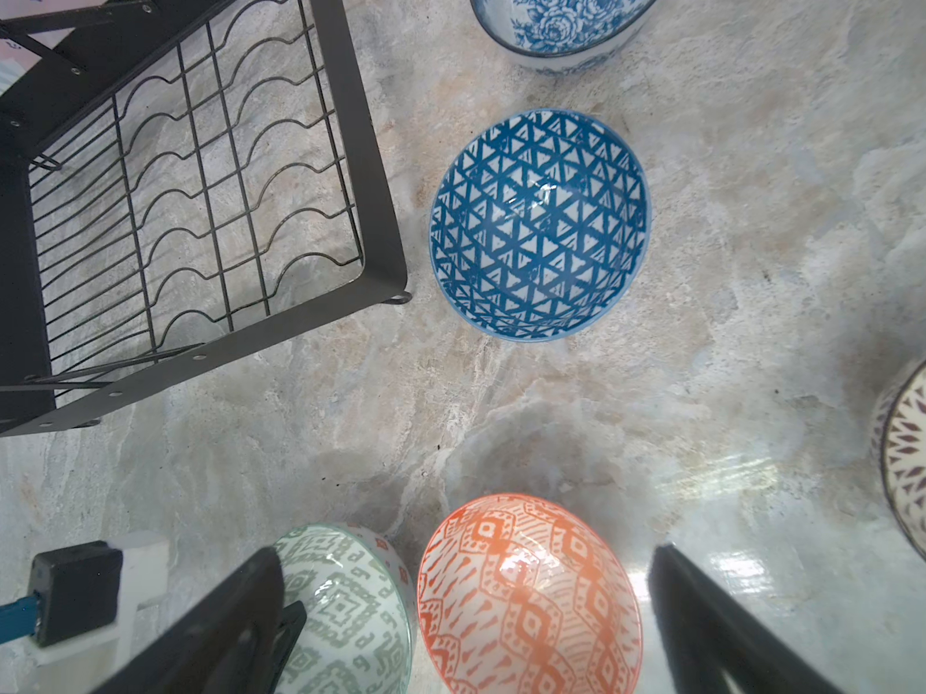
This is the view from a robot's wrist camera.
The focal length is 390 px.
Which direction, right or left, would a robot push the dark-blue bowl @ x=540, y=213 to get it to the grey-green patterned bowl @ x=347, y=576?
Answer: Left
Does the grey-green patterned bowl @ x=347, y=576 appear to the left or to the right of the orange patterned bowl @ x=528, y=608 in the frame?
Answer: Left
Which vertical direction in the frame moves the gripper away from the grey-green patterned bowl @ x=347, y=576?
Answer: Up
On screen, must the dark-blue bowl @ x=540, y=213 move down or up to reach the grey-green patterned bowl @ x=347, y=576?
Answer: Down
